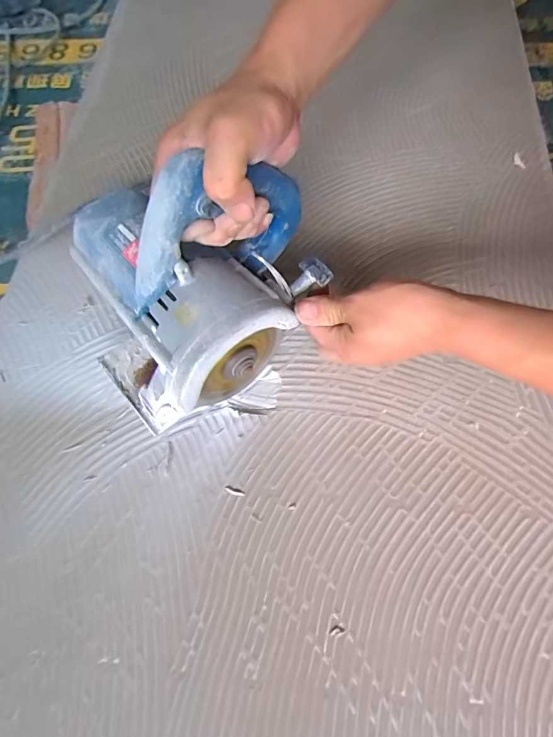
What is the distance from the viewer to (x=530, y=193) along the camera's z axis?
1.533ft

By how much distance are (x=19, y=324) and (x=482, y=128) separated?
23.08 inches

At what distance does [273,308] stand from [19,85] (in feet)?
2.102

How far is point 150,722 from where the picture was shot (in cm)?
29.3

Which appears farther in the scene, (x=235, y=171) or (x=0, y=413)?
(x=0, y=413)

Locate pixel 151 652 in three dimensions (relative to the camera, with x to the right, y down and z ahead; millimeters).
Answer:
(-94, 214, 309)

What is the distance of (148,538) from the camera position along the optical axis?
34.0 cm

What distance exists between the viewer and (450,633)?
0.309m

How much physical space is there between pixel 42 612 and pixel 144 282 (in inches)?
10.58

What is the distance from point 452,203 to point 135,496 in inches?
17.78

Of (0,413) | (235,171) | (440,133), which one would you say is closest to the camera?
(235,171)

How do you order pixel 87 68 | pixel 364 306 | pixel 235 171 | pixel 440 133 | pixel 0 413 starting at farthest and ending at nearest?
pixel 87 68
pixel 440 133
pixel 0 413
pixel 364 306
pixel 235 171

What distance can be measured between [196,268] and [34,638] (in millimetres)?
309

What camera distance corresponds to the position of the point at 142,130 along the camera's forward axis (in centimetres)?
52.4

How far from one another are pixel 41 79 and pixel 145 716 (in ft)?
2.682

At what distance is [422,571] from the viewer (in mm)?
326

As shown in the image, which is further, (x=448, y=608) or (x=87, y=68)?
(x=87, y=68)

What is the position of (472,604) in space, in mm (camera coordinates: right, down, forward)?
(151, 182, 315)

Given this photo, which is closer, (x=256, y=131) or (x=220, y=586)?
(x=256, y=131)

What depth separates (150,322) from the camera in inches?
12.08

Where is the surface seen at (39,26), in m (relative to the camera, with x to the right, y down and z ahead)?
(-0.403, -0.582, 0.696)

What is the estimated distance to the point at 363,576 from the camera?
32.5 centimetres

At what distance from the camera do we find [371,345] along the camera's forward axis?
0.999 ft
